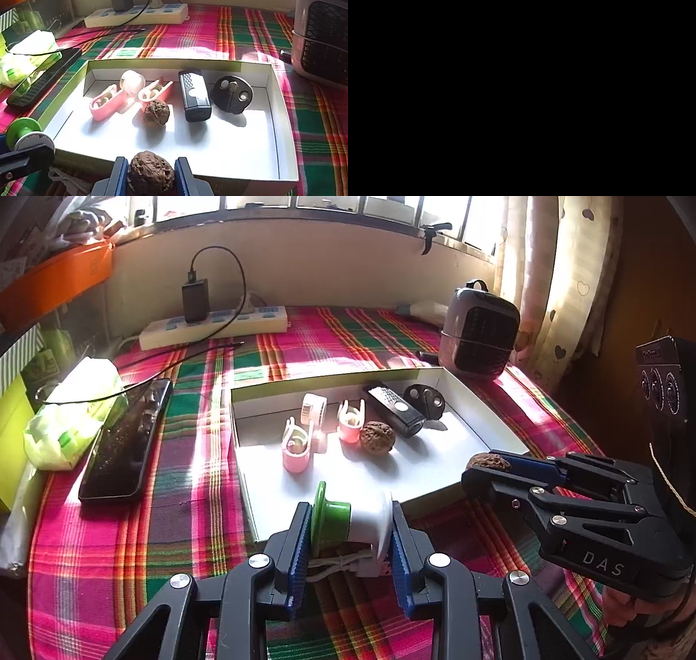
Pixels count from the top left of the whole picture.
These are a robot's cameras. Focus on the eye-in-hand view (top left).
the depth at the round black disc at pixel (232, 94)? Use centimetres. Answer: About 21 centimetres.
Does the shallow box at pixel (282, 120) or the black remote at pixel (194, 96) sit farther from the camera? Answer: My answer is the black remote.
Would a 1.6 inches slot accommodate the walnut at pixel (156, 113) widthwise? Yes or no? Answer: Yes.
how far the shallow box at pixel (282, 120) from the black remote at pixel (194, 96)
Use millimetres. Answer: About 91 millimetres.
